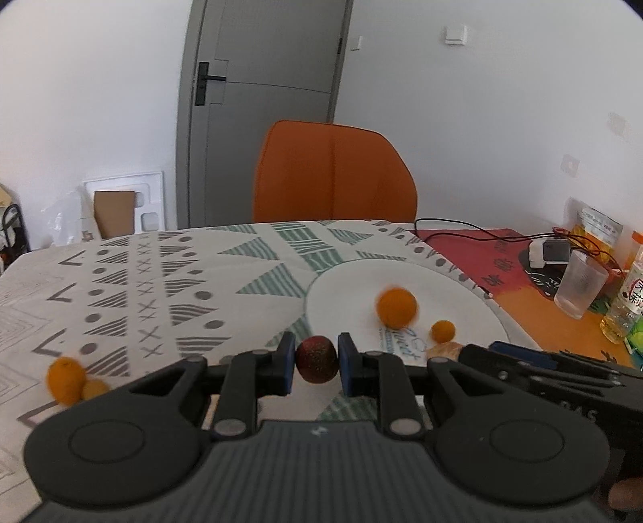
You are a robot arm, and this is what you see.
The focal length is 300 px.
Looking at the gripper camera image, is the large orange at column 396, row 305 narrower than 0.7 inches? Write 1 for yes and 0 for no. 0
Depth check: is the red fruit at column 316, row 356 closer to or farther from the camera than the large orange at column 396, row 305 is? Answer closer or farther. Closer.
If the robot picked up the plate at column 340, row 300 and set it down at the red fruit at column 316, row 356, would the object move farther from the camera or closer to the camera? Closer.
